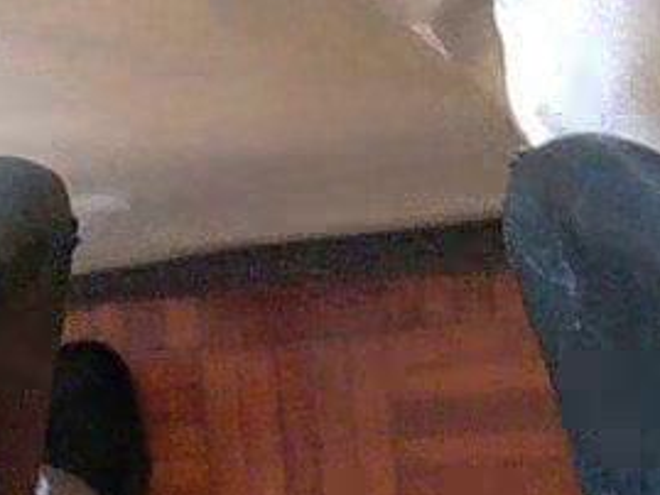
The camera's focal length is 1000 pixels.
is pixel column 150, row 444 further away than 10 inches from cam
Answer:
Yes
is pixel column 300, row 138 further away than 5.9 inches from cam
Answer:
Yes
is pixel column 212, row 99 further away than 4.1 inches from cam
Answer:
Yes
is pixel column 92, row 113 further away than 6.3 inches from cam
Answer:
Yes
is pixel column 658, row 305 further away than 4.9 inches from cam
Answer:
No
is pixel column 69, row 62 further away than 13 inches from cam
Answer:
No
